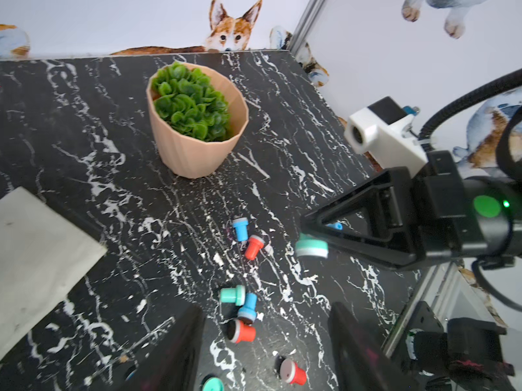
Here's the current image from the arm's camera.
* **L/R offset from the gripper to the green succulent at (191, 105) (centimeters; count right as positive):** -10.1
* **L/R offset from the gripper to the beige pot at (191, 156) (centimeters; count right as positive):** -10.6
* **Image-frame vertical shift to point the jaws at the green succulent at (191, 105):** up
* **the beige pot at (191, 156) forward separation from the gripper tips along the gripper's pointing direction (centimeters):** 22.9
